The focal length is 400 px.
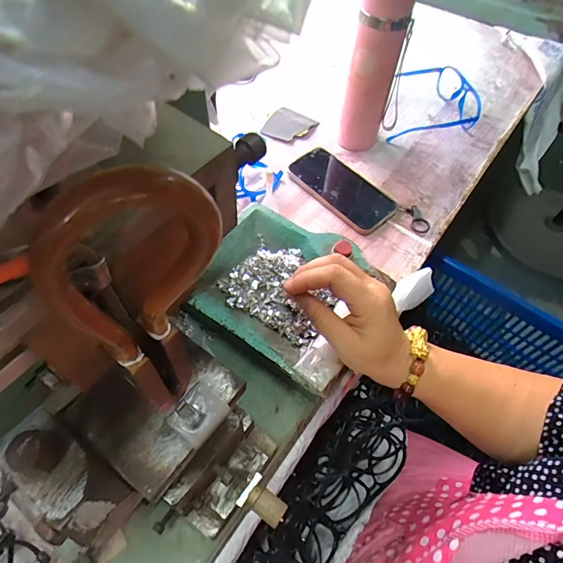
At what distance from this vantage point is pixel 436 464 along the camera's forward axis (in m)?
0.498

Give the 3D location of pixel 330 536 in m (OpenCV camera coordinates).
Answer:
(0.059, 0.307, 0.476)

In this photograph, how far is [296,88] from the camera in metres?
1.012

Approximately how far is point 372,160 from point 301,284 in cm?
36.8

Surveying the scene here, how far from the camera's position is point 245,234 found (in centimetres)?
44.2

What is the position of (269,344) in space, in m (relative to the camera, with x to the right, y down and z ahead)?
(-0.011, 0.058, 0.366)

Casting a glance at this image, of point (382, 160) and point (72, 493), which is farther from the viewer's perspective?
point (382, 160)

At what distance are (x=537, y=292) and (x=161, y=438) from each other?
5.020 feet

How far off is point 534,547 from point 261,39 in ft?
4.990

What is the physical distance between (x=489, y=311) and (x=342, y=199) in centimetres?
60.6

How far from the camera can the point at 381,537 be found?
397 mm

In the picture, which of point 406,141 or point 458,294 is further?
point 458,294

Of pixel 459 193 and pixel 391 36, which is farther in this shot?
pixel 459 193

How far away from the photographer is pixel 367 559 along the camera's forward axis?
14.79 inches

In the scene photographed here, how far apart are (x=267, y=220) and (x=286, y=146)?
0.735 feet

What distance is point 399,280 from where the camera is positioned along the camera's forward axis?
50.1cm

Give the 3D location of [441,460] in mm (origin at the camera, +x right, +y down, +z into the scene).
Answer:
(203, 227, 503)

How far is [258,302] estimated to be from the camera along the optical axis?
1.321 feet

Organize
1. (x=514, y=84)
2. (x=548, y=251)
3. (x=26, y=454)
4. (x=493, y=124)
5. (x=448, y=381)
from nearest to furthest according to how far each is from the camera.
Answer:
(x=26, y=454) < (x=448, y=381) < (x=493, y=124) < (x=514, y=84) < (x=548, y=251)

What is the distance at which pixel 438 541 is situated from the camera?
29.4 centimetres

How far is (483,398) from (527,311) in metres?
0.645

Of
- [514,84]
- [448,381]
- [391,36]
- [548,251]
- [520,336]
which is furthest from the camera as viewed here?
[548,251]

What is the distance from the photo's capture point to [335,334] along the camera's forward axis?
0.335 meters
